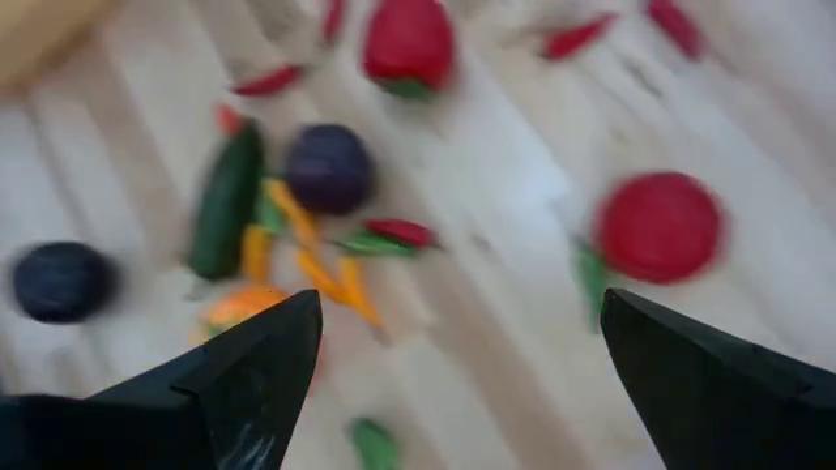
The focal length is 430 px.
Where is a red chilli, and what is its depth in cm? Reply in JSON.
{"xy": [274, 82], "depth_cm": 34.3}
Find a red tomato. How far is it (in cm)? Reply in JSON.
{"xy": [660, 216], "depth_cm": 22.8}
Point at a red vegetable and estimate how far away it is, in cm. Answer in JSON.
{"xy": [576, 38], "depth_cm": 29.5}
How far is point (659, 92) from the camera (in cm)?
28.6
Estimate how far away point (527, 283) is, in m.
0.289
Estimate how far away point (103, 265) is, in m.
0.329
